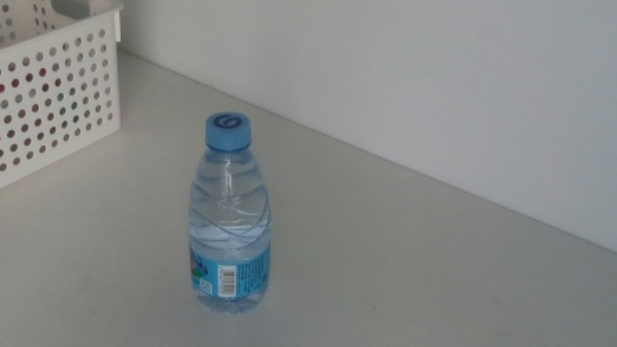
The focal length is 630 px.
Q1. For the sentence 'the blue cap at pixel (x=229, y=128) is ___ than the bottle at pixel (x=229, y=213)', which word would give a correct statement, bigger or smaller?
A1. Smaller.

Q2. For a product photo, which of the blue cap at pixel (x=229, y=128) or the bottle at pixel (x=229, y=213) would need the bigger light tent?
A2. The bottle.

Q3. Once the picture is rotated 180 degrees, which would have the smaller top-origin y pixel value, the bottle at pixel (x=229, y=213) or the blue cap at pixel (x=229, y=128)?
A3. The bottle.

